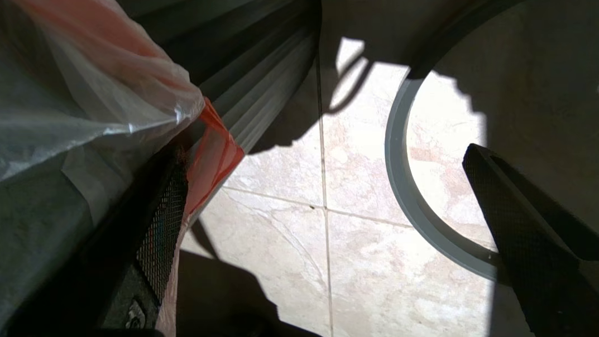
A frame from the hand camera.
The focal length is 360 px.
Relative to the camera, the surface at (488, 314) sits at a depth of 371 mm.
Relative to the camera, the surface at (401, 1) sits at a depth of 238 mm.
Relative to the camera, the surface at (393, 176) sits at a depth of 314 mm.
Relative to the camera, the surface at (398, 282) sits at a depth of 396 mm.
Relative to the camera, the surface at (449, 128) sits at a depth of 275 mm.
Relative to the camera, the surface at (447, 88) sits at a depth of 258 mm.
